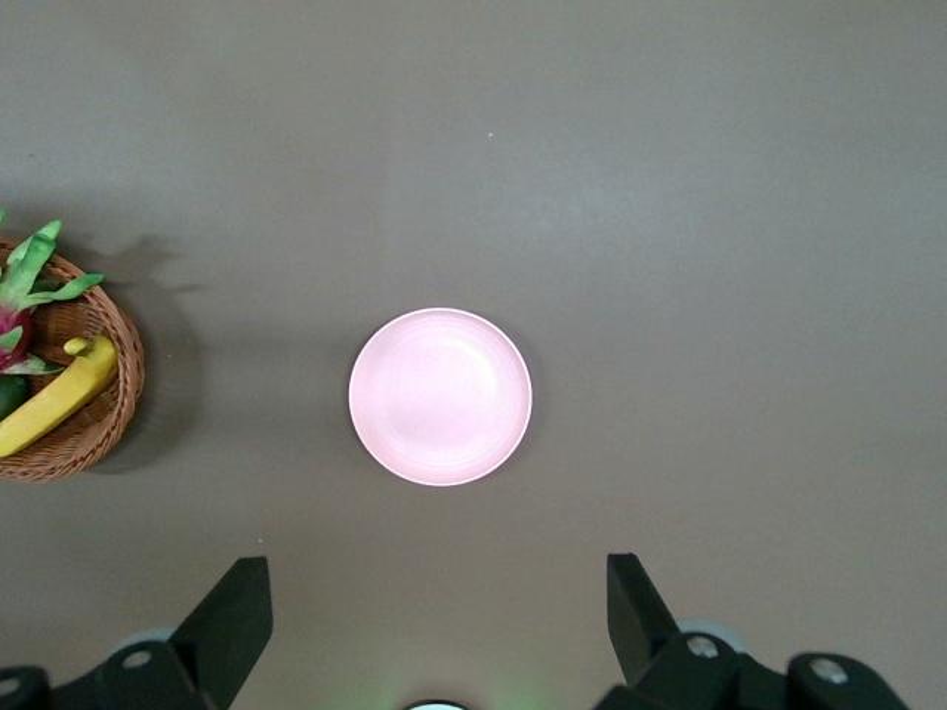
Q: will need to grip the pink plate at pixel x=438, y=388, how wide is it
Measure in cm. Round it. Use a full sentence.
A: For the pink plate at pixel x=438, y=388, the width is 20 cm.
